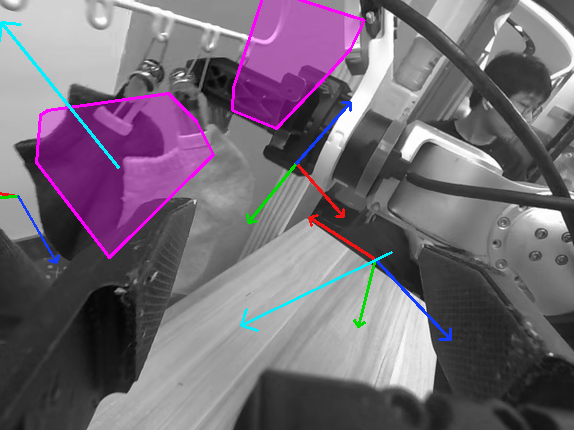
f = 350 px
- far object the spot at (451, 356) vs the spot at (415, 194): spot at (415, 194)
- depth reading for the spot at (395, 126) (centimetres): 17
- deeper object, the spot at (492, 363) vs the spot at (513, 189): spot at (513, 189)
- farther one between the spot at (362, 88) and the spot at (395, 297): spot at (395, 297)
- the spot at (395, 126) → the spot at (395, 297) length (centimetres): 45
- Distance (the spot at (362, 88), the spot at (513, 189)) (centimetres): 9
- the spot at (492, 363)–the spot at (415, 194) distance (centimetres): 12
